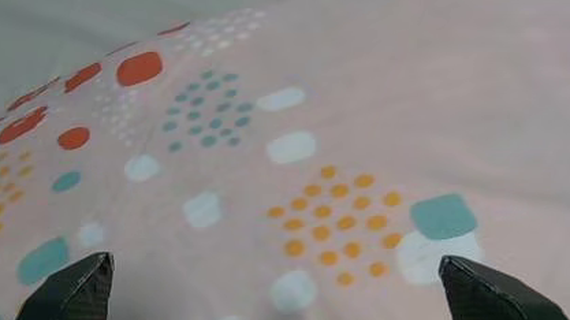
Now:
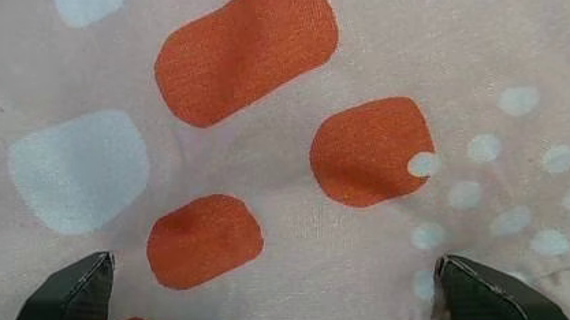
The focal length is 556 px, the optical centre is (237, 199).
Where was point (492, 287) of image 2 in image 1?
on the gripper
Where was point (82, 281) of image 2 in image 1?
on the gripper
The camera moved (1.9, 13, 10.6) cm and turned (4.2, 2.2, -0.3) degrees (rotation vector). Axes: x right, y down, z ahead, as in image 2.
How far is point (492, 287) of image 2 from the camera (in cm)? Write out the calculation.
Match in image 1: it moves with the camera, so can't triangulate
Depth by eye ≈ 9.0 cm
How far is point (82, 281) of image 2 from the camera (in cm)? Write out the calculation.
Match in image 1: it moves with the camera, so can't triangulate
Depth by eye ≈ 9.1 cm
